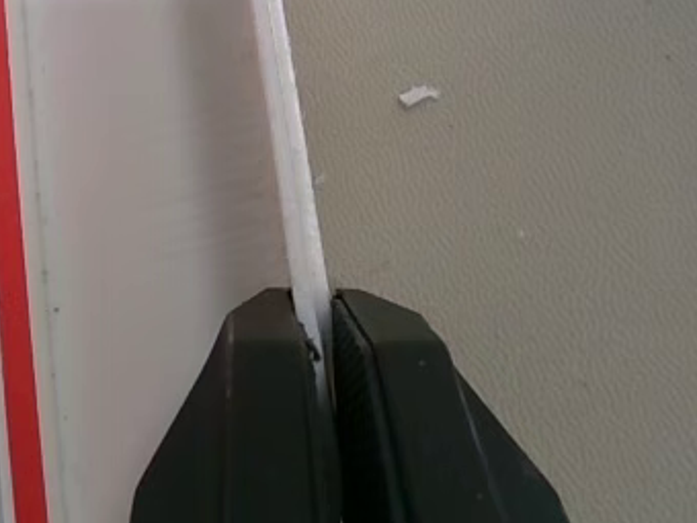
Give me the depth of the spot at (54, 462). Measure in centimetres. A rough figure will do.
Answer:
Approximately 10 centimetres.
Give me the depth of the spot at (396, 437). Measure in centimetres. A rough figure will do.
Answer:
Approximately 7 centimetres.
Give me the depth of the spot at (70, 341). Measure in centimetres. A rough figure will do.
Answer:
Approximately 11 centimetres.
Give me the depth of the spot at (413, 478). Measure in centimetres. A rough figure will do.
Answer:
Approximately 6 centimetres.
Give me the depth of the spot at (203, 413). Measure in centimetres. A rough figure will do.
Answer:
Approximately 7 centimetres.
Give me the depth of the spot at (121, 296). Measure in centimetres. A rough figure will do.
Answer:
Approximately 11 centimetres.
